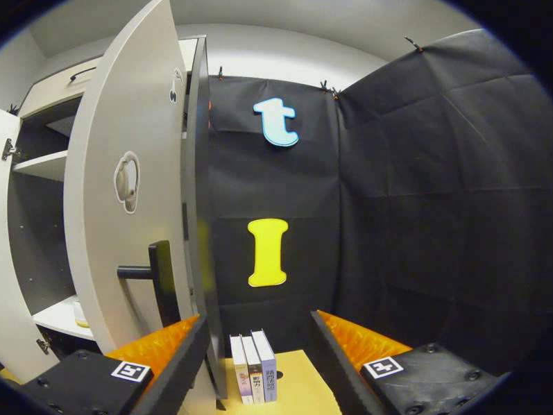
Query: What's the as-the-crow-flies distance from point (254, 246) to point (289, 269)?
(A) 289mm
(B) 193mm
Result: (B) 193mm
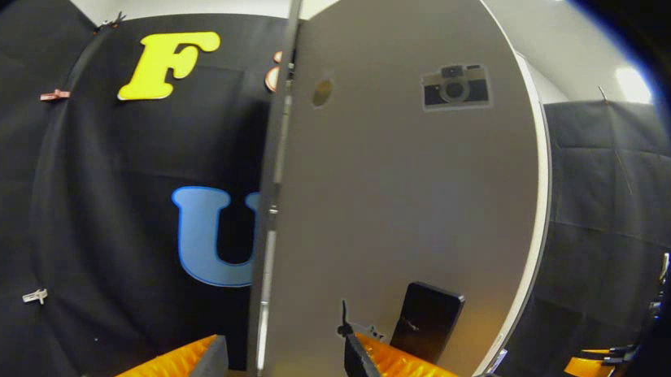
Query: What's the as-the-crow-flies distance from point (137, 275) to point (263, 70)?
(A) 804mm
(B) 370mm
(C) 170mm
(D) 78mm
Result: (A) 804mm
